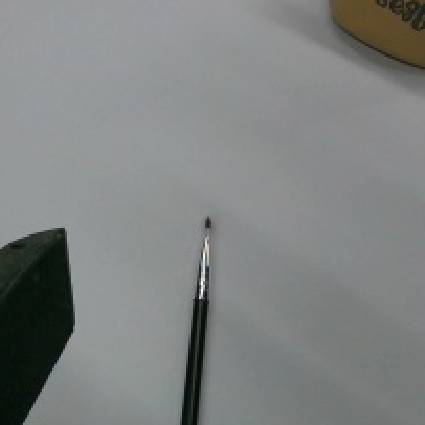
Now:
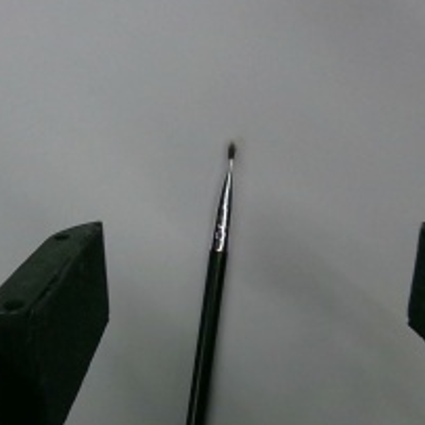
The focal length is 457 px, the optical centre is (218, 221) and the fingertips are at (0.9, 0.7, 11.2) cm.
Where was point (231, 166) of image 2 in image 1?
[208, 234]
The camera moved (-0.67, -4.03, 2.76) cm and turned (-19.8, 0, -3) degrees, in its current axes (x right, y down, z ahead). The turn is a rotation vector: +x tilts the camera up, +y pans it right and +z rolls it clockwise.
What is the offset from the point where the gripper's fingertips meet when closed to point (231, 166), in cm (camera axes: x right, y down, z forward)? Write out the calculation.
Same point in image 1: (208, 234)
Lens distortion: small
Corrected for the turn = (208, 234) rotated by (19.8, 0, 3) degrees = (211, 70)
Parallax in y = 70 - 166 = -96 px
Pixels from centre = 70 - 221 = -151 px
Depth = (focal length * move down - pixels from centre * move ahead) / parallax = (457 * (-4.03) - (-151) * 2.76) / (-96) = (-1841.71 - (-416.76)) / (-96) = -1424.95 / (-96) = 14.8 cm
Right of the camera = (x - centre x) * depth / focal length = (231 - 218) * 14.8 / 457 = 0.4 cm
Down from the camera = (y - centre y) * depth / focal length = (166 - 221) * 14.8 / 457 = -1.8 cm
Offset = (right, down, depth) - fingertips = (0.4, -1.8, 14.8) - (0.9, 0.7, 11.2) = (-0.5, -2.5, 3.6) cm
Between the fingers? no
